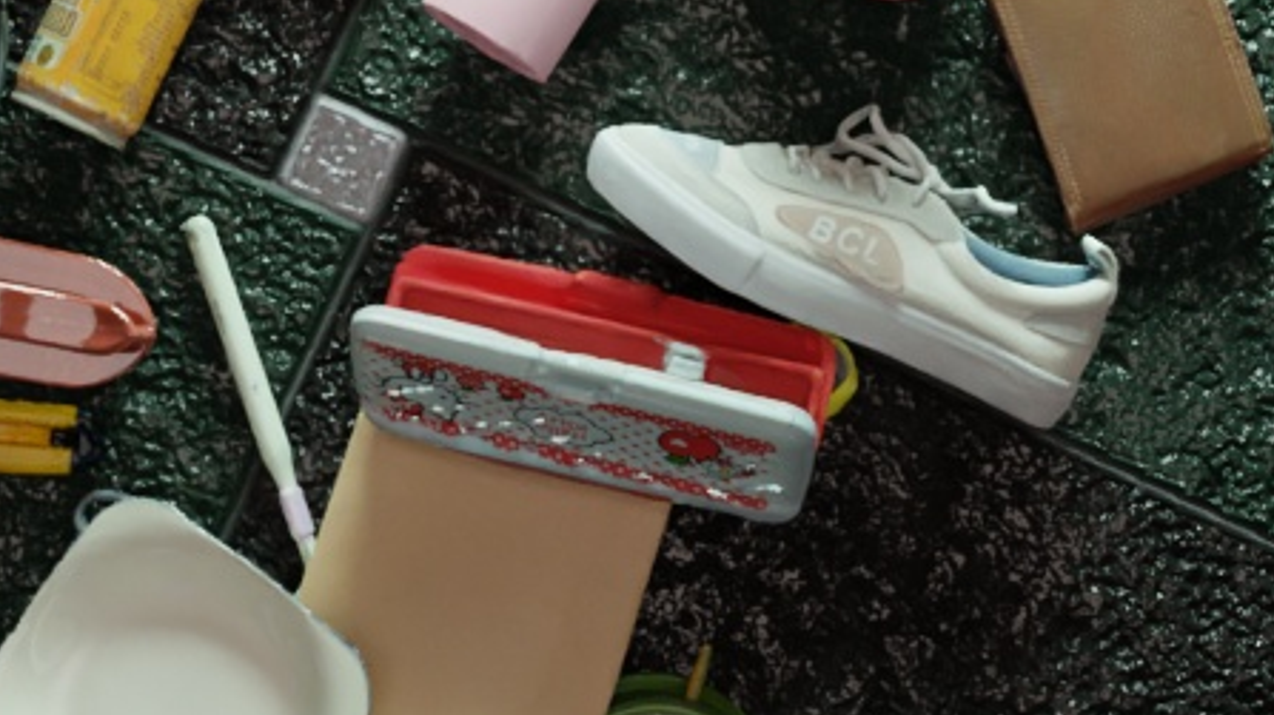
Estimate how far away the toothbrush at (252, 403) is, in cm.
117.2
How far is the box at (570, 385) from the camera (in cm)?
110.8
